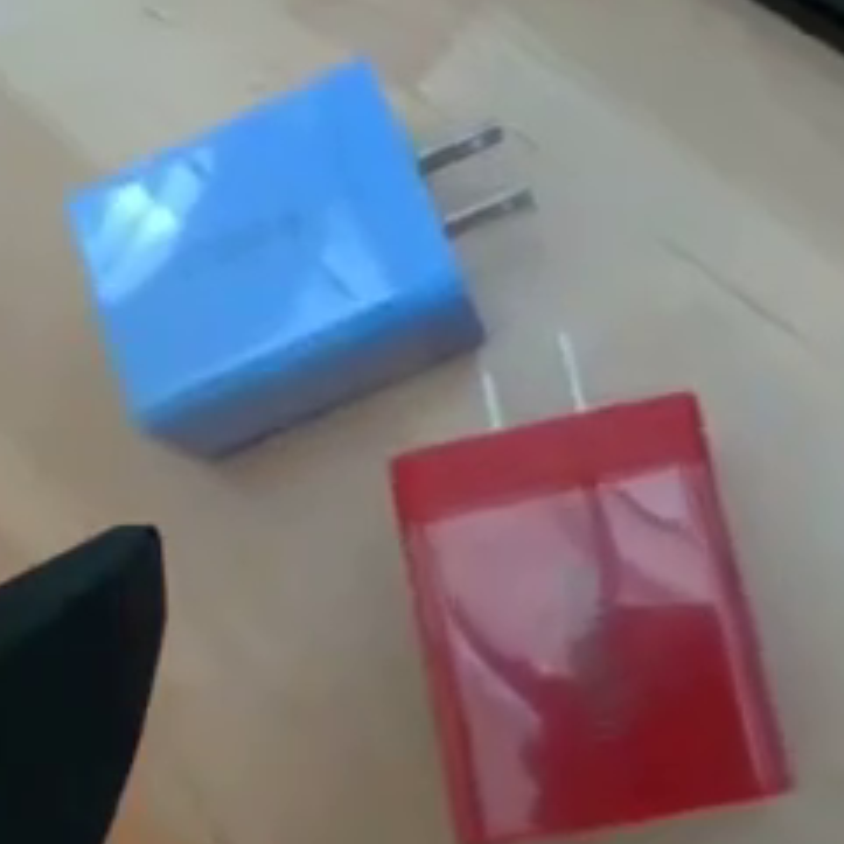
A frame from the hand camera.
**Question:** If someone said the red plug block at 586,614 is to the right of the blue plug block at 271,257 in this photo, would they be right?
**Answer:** Yes.

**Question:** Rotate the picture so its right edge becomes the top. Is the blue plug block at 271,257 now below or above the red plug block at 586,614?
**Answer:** Below.

